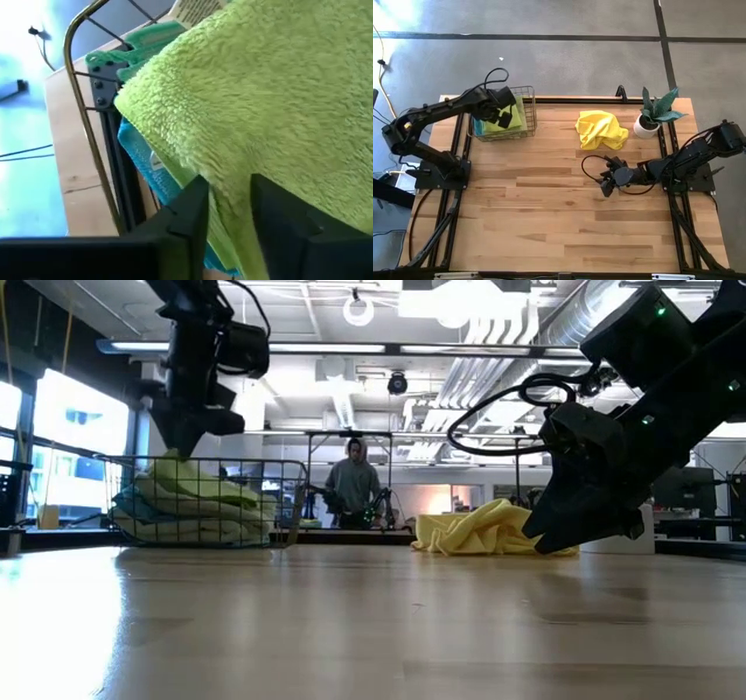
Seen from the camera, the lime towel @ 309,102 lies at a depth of 119mm.
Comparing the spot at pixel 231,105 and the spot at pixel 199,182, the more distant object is the spot at pixel 231,105.
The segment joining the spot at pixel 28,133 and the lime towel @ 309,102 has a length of 1701mm.
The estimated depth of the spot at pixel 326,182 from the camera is 116mm.
